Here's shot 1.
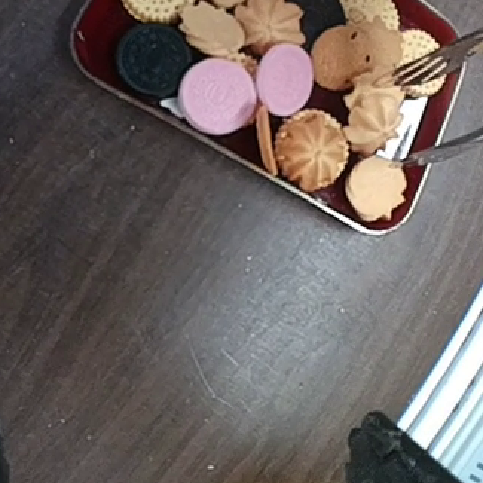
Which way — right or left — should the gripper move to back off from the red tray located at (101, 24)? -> right
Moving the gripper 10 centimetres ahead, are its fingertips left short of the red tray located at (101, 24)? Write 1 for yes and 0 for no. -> 1
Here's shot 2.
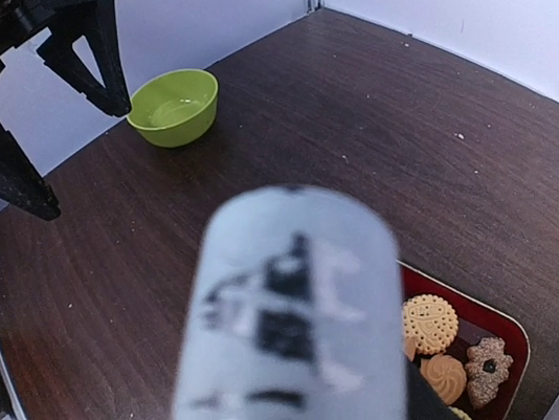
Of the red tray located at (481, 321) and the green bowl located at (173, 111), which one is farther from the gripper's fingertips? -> the green bowl
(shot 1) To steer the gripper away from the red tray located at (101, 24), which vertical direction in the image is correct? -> down
